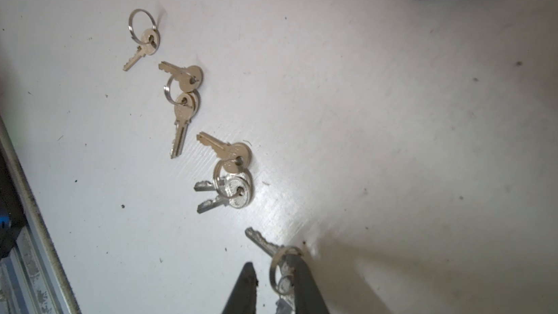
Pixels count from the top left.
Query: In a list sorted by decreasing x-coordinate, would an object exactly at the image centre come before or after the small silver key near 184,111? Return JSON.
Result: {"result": "before"}
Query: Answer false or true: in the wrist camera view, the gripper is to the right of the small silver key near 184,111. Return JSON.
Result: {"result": "true"}
